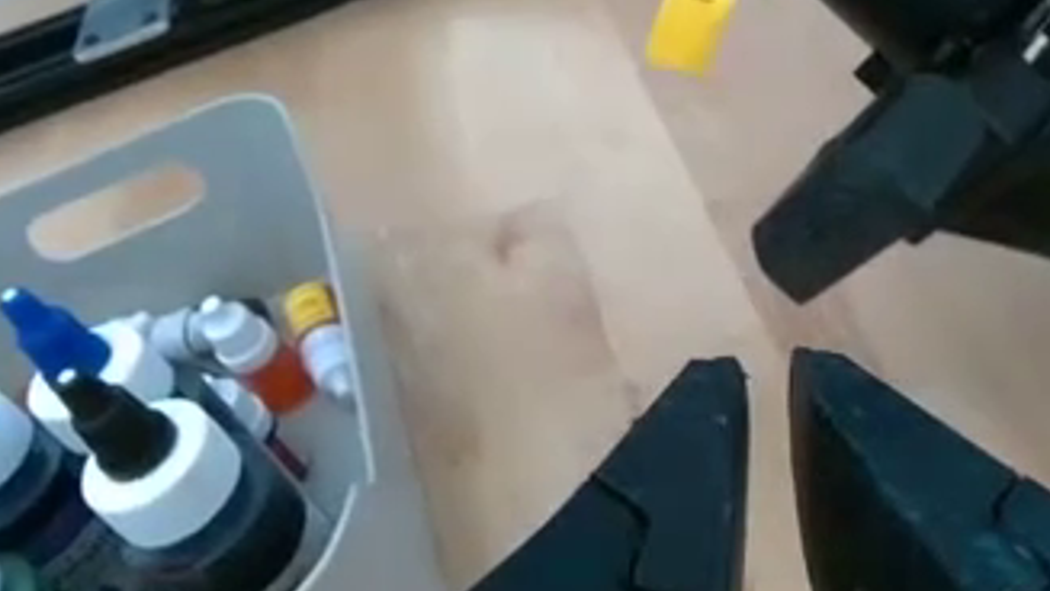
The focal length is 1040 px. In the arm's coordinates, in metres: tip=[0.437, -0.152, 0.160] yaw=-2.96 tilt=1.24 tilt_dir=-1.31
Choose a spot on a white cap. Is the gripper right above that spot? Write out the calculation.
White cap: at (155, 509)
Spot straight below the gripper: below the picture
Error right in the picture ≈ -0.128 m
Error up in the picture ≈ 0.045 m
Picture right, in the arm's axes = (cos(yaw), sin(yaw)) = (cos(-2.96), sin(-2.96)) = (-0.984, -0.181)
Picture up, in the arm's axes = (-sin(yaw), cos(yaw)) = (0.181, -0.984)
Move = error right · picture right + error up · picture up = -0.128 · (-0.984, -0.181) + 0.045 · (0.181, -0.984) = (0.134, -0.021) m
Target = tip + move = (0.437, -0.152) + (0.134, -0.021) = (0.571, -0.173) m
Length of the move = √(0.134² + (-0.021)²) = 0.136 m
Lined up (within 0.02 m)? 0.136 ≥ 0.02, so no
